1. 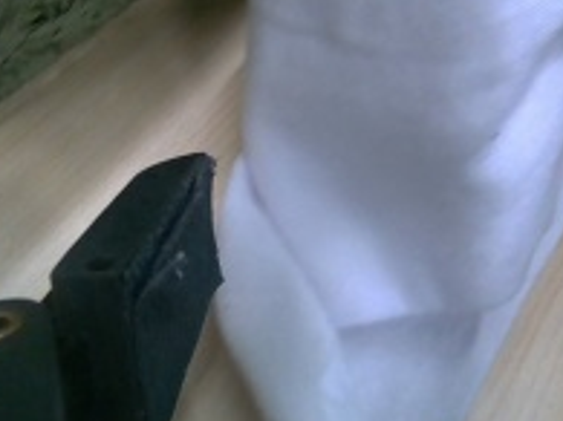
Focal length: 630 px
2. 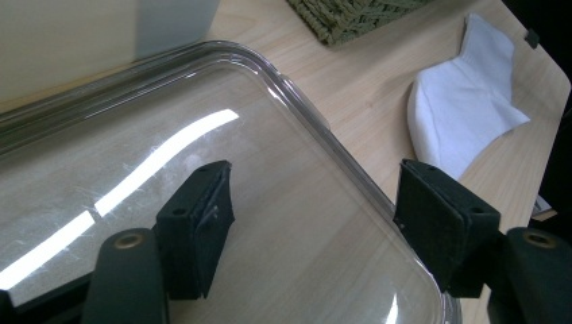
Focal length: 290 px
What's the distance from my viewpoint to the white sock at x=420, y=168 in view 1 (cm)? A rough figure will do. The depth is 12 cm.
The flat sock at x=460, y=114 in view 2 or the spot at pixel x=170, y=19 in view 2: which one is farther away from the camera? I'd go with the flat sock at x=460, y=114 in view 2.
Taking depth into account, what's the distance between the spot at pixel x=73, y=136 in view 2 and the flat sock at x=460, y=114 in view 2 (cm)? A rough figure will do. Best guess: 27 cm.
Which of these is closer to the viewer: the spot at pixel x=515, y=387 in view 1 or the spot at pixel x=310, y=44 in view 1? Looks like the spot at pixel x=310, y=44 in view 1.
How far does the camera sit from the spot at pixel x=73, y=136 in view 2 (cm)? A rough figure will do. 11 cm.
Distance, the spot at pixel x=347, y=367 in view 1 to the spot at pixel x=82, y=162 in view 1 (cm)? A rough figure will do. That's roughly 7 cm.
